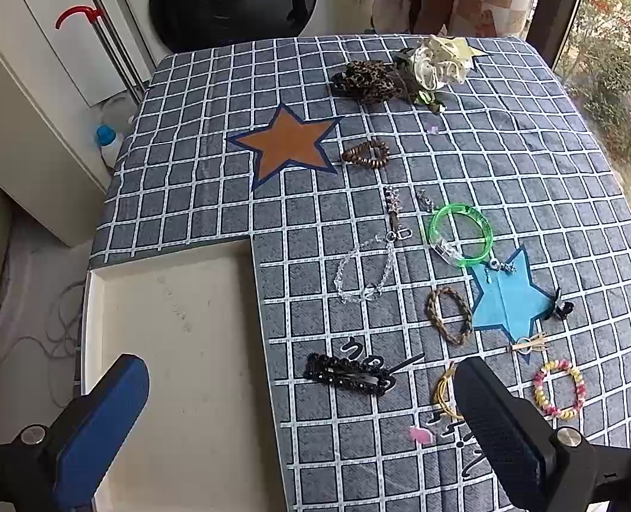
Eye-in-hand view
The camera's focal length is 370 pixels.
If I'm looking through this camera, how far away is the spot at pixel 19,65? Answer in centimetres.
54.7 centimeters
If I'm looking through this camera, how far away is the spot at pixel 42,203? Answer in centimetres.
86.7 centimeters
If I'm looking through this camera, how far away is the spot at pixel 322,101? Answer in centimetres.
51.0 centimeters
If I'm looking through this camera, how far away is the spot at pixel 452,473? Answer in centimetres.
29.4 centimeters
If I'm looking through this camera, how far away is the spot at pixel 57,225? Answer in centimetres.
97.6 centimeters
If I'm looking through this camera, how far away is the spot at pixel 362,263? Answer in centimetres.
39.7 centimeters
